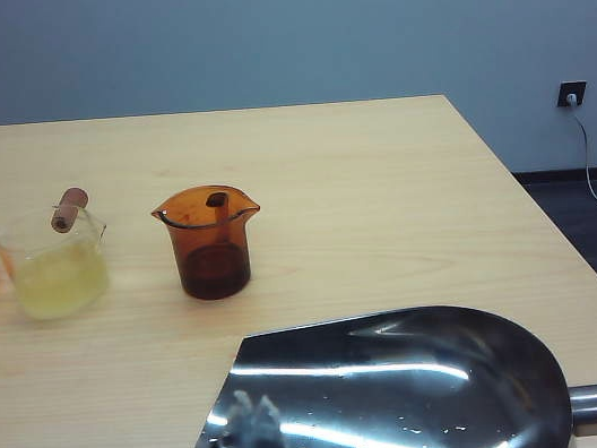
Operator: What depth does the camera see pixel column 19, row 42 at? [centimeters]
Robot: I'd say 164.3cm.
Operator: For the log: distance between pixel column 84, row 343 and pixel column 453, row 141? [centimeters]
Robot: Roughly 42.4cm.
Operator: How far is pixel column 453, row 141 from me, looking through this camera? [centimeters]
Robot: Looks like 56.9cm.
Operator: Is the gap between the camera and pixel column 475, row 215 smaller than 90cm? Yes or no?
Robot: yes
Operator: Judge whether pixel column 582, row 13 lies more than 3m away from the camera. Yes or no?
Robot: no
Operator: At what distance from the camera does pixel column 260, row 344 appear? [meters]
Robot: Roughly 0.283m from the viewpoint.
